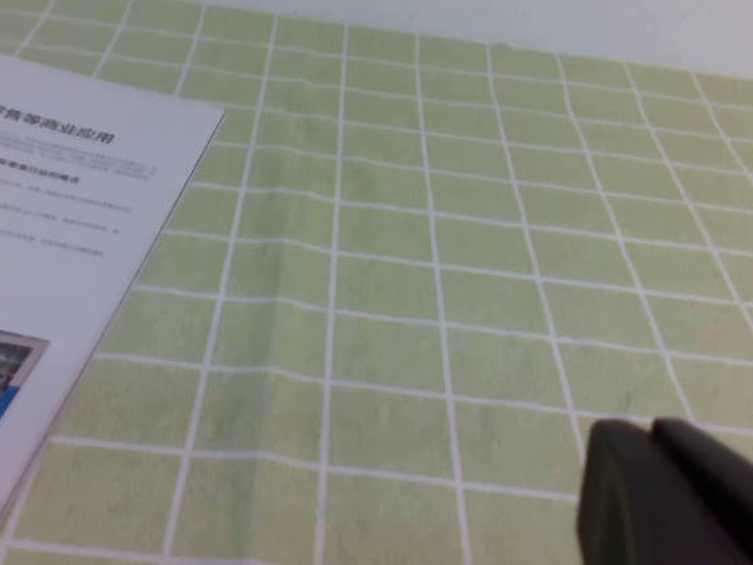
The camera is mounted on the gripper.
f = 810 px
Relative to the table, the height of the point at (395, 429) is 0.0 centimeters.
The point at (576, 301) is 0.0 centimeters above the table.
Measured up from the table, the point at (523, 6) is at 3.0 centimeters.
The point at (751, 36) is 3.4 centimeters above the table.
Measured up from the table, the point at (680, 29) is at 3.0 centimeters.
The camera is 23.8 centimeters above the table.
